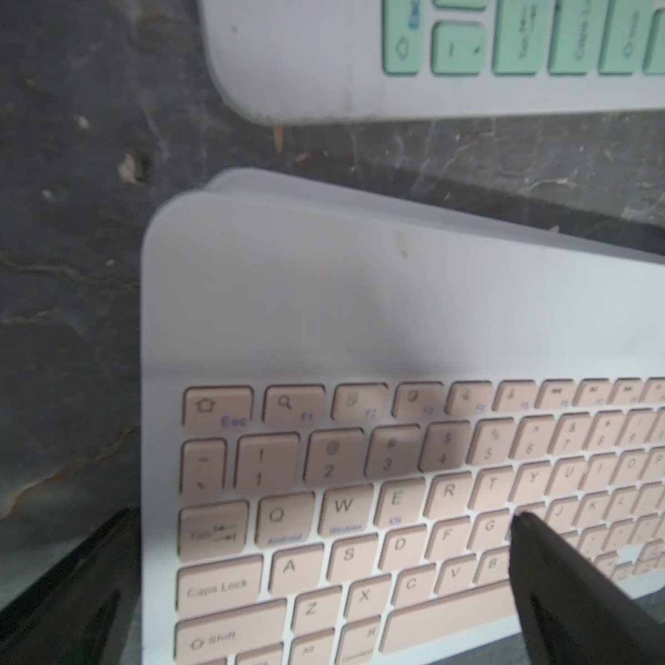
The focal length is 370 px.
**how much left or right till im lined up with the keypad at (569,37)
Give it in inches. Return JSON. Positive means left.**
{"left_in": -2.4}

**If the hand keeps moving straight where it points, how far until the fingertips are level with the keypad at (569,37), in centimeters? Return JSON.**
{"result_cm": 5.0}

